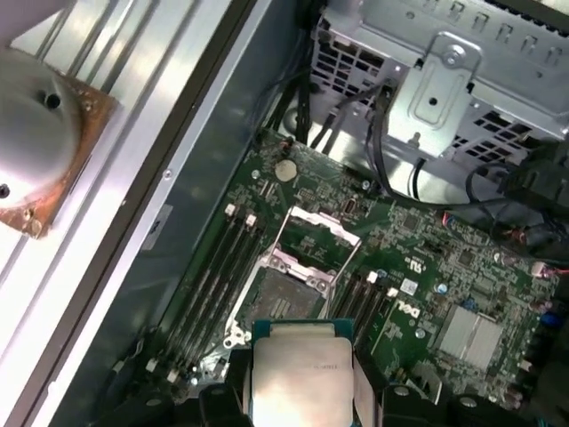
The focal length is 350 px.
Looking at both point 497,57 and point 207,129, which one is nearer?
point 207,129

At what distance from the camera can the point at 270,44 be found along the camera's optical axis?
0.822 ft

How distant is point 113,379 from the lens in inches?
10.36

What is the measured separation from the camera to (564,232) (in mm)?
260

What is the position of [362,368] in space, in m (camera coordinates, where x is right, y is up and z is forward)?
(0.030, -0.057, 0.131)

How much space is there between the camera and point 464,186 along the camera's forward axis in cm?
33.6

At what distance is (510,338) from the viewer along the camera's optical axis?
1.017 feet

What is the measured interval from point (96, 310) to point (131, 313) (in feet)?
0.261

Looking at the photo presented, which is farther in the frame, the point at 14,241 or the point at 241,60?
the point at 14,241

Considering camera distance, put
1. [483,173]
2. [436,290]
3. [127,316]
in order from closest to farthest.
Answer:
[127,316] → [436,290] → [483,173]

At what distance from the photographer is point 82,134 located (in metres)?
0.340

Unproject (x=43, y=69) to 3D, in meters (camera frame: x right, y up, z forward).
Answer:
(-0.225, 0.138, 0.327)

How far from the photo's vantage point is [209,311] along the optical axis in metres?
0.313

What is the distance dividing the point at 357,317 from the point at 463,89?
0.197 m

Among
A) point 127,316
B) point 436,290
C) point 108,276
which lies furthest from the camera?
point 436,290

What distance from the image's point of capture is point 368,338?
306 mm

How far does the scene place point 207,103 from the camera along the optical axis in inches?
6.94

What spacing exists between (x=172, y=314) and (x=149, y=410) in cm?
22.6

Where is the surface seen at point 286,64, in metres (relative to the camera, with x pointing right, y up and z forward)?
(0.004, 0.140, 0.322)

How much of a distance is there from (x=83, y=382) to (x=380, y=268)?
241mm

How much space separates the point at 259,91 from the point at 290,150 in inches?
2.54

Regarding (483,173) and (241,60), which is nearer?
(241,60)

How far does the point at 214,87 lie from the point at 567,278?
0.337 m
